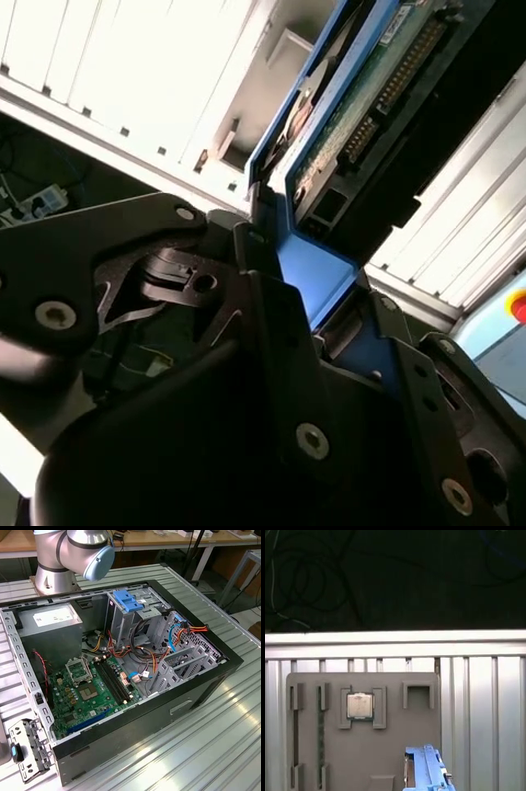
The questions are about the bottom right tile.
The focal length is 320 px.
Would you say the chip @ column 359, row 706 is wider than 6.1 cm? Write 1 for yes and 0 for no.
0
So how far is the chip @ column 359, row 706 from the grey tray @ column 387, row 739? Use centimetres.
Around 5.9 cm, point to point.
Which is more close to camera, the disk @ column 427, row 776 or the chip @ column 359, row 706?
The disk is closest.
